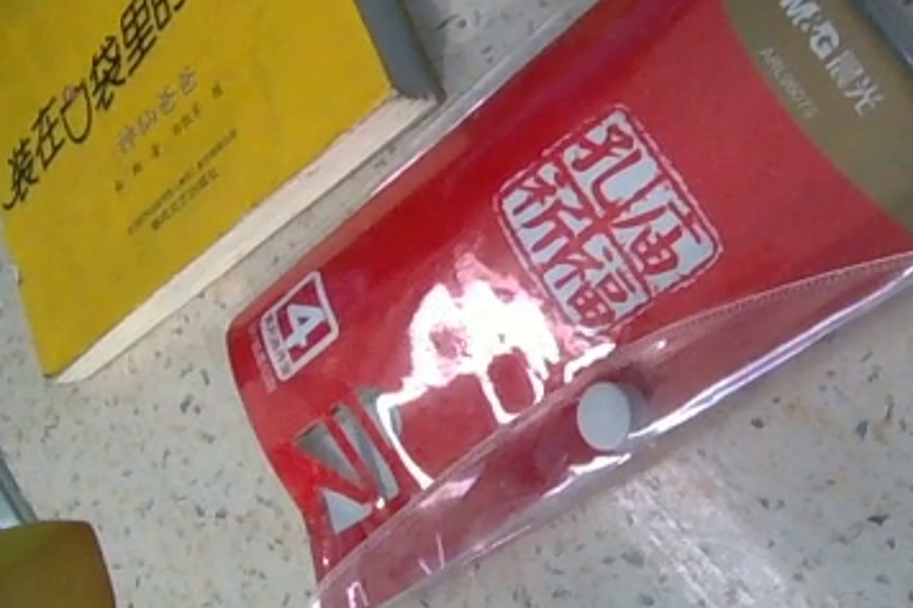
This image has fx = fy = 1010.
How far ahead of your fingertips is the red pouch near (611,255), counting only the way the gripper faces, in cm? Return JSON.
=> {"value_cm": 9.7}
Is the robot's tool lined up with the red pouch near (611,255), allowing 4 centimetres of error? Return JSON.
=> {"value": true}
